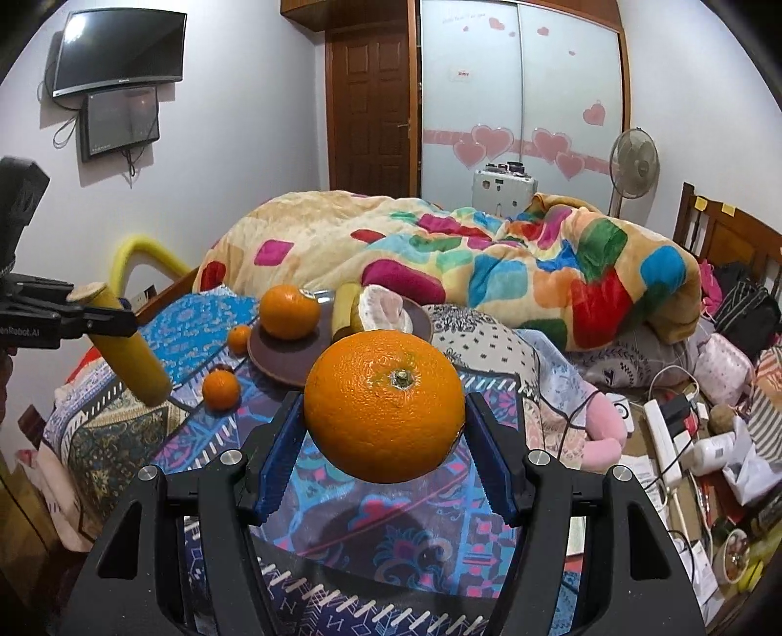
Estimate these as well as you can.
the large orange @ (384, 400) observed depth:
9.5 centimeters.
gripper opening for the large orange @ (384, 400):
5.7 centimeters.
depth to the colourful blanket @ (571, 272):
52.6 centimeters.
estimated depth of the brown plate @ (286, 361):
28.8 centimeters.
